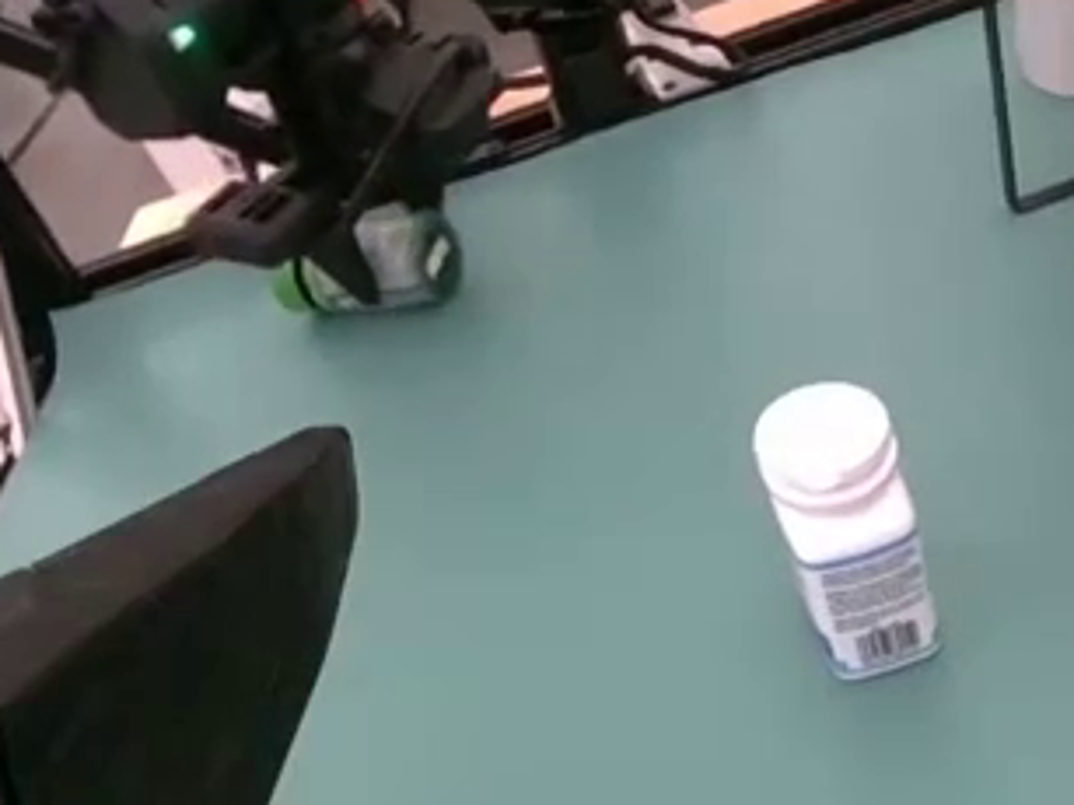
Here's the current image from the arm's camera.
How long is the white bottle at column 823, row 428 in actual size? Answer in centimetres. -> approximately 9 centimetres
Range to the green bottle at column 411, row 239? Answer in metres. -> approximately 0.57 metres
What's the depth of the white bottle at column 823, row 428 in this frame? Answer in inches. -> approximately 13 inches
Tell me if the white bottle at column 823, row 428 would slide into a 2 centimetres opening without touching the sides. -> no
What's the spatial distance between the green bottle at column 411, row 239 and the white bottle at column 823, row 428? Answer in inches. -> approximately 12 inches
